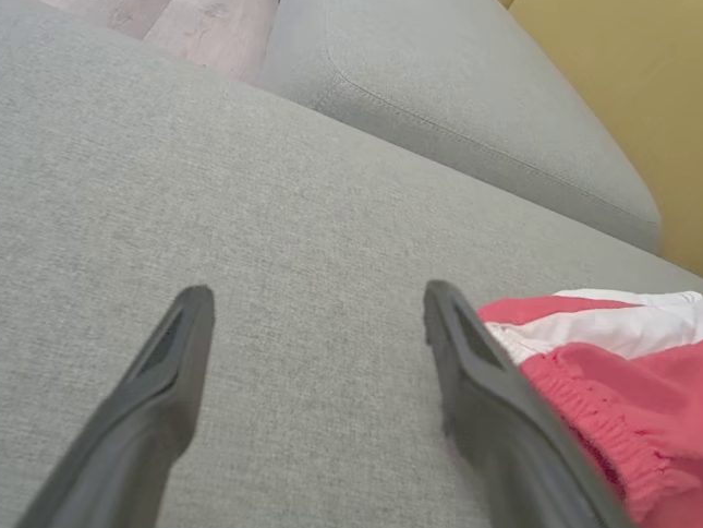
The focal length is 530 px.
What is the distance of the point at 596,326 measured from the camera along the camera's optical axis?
28.4 centimetres

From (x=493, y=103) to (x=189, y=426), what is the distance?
2.231 ft

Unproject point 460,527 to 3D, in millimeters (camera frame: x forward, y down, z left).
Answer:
(200, 98, -40)

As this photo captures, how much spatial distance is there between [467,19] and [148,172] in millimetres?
864

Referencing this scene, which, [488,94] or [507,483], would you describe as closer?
[507,483]

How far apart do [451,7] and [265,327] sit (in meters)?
0.938

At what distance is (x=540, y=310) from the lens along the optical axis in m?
0.284

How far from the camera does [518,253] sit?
36.9 cm

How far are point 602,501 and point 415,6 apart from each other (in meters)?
0.927

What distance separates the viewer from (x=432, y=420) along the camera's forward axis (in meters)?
0.227

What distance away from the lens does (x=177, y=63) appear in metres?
0.369

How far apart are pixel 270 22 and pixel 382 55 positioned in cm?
106.3

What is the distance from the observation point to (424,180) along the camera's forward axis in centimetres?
40.1

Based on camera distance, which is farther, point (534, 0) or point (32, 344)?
point (534, 0)

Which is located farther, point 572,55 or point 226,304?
point 572,55

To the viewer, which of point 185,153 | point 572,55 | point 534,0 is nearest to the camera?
point 185,153

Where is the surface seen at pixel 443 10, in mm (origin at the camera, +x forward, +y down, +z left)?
(931, -444, -160)

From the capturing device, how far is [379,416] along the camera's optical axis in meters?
0.217

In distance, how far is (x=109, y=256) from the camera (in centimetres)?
20.9

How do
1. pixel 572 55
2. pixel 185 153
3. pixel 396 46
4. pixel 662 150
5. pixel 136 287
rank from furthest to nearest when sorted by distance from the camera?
pixel 572 55 > pixel 662 150 > pixel 396 46 > pixel 185 153 > pixel 136 287

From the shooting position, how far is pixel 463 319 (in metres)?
0.093

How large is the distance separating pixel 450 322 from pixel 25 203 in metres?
0.194

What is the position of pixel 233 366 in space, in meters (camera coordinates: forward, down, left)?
(0.201, 0.039, 0.045)
